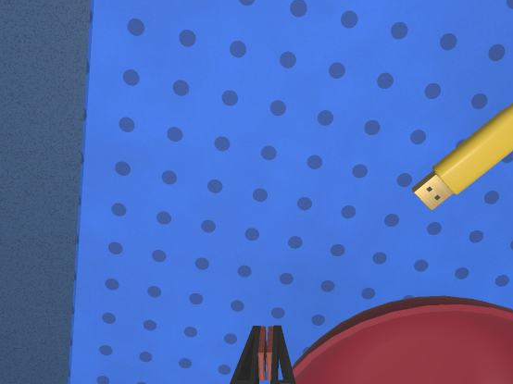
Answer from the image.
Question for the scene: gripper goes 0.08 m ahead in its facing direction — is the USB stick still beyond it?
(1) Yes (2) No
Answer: 2
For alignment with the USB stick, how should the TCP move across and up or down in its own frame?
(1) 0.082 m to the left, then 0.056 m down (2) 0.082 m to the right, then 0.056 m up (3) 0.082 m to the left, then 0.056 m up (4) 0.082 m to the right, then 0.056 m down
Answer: 2
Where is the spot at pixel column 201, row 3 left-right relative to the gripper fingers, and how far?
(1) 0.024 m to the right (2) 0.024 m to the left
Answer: 2
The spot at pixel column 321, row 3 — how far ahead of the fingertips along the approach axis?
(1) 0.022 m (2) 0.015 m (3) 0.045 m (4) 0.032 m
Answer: 3
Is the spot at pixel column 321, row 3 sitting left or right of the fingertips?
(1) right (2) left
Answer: 1
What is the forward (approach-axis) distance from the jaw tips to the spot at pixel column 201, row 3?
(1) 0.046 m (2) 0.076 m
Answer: 1
